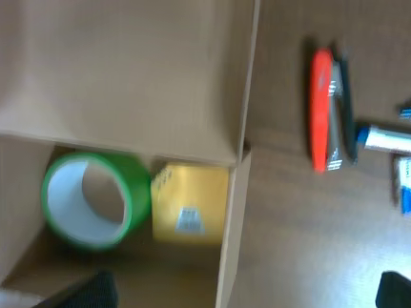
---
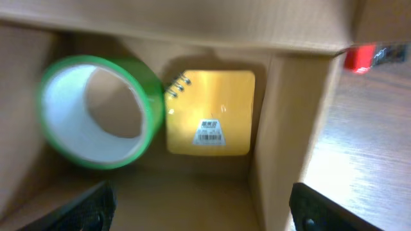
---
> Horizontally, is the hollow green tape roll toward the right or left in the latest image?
left
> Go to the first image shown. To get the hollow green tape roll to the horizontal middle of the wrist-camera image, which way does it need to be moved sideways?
right
